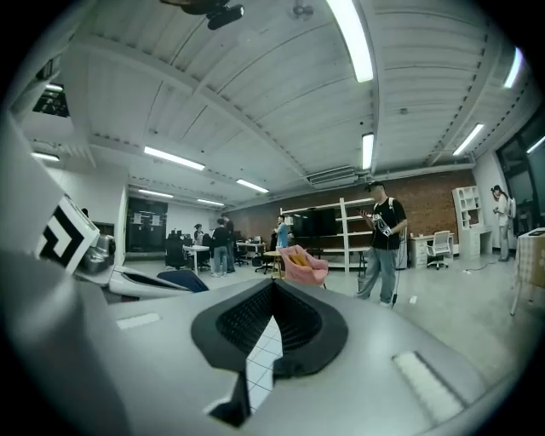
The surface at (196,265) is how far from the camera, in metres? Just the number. 2.94
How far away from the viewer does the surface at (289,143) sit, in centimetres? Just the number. 234
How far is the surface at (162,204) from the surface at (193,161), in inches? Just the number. 167
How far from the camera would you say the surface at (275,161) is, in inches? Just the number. 116
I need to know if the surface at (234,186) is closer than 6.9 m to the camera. yes
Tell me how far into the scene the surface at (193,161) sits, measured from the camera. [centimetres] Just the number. 204
